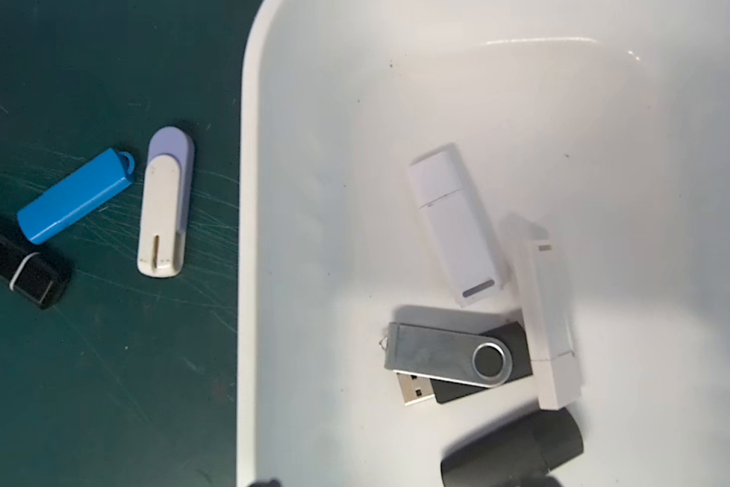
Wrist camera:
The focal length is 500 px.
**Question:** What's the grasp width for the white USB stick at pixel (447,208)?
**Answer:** 2.2cm or so.

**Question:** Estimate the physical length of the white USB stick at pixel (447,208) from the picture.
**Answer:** It comes to about 5.9cm.

